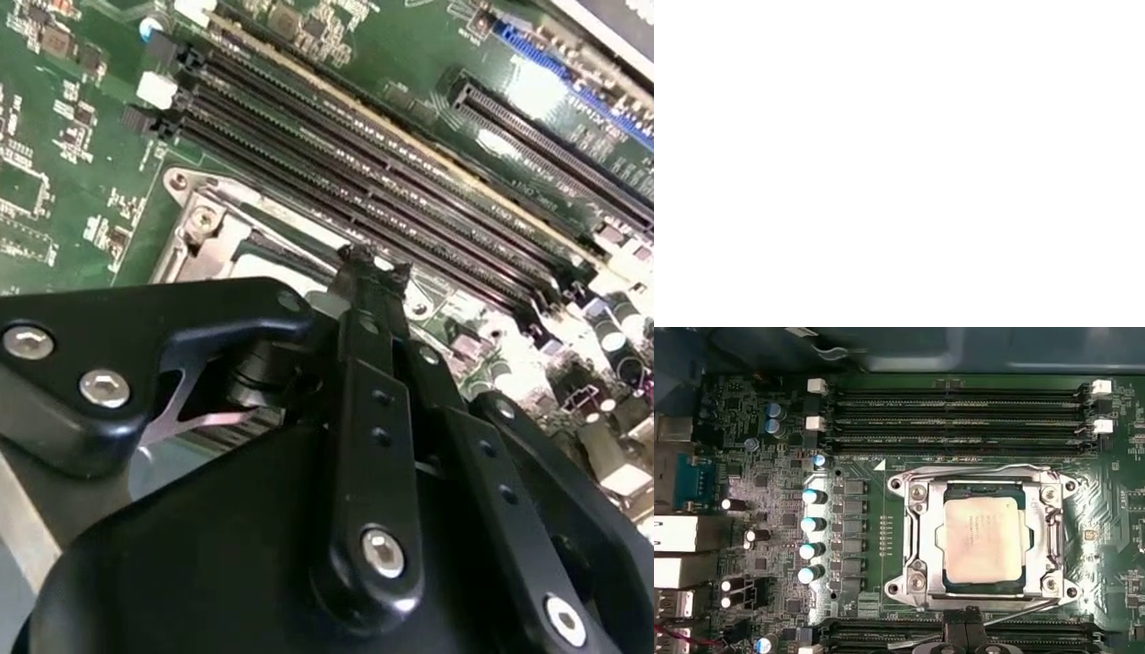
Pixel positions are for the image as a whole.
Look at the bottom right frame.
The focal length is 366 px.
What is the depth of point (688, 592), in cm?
17.9
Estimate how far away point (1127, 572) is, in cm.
19.2
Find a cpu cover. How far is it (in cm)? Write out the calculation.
Location: (1050, 535)
Edge pixels: (905, 538), (1062, 538)
Span in the image = 1062 - 905 = 157 px
Physical span ~ 8.2 cm
Distance = focal length * physical span / span in the image = 366 * 8.2 / 157 = 19.1 cm
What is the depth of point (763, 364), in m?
0.195
